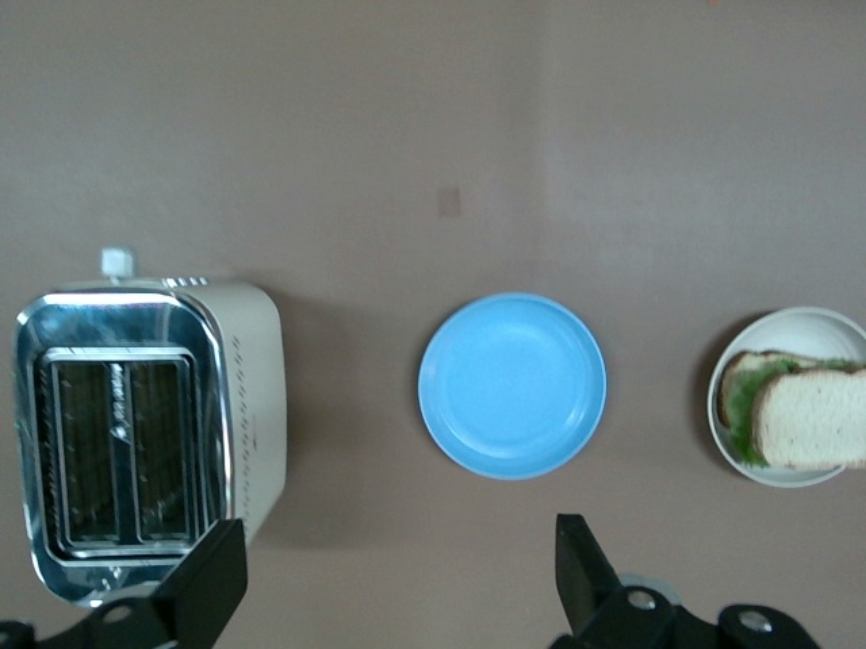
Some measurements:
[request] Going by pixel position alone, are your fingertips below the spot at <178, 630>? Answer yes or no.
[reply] no
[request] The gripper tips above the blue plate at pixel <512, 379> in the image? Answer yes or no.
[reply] no
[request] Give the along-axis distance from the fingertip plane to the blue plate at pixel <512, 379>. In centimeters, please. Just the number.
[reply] 40.0
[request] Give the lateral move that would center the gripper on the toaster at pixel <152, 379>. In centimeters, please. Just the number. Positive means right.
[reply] -20.3
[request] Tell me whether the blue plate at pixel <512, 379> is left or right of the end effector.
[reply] right
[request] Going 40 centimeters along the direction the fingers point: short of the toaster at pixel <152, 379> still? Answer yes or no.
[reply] no
